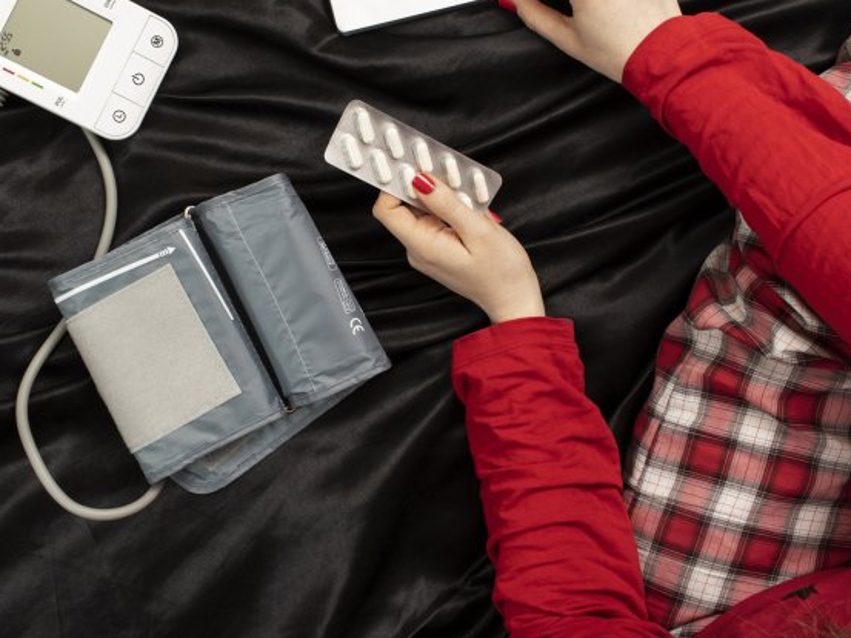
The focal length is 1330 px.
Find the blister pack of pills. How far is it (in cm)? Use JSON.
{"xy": [403, 157], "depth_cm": 83.9}
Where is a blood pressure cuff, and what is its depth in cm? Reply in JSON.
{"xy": [219, 332], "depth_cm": 84.2}
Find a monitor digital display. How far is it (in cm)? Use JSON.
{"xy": [51, 36], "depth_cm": 85.1}
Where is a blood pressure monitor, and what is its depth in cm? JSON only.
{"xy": [59, 40], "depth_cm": 85.2}
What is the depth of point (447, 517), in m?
0.89
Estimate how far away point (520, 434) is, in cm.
81.3
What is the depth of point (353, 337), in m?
0.85
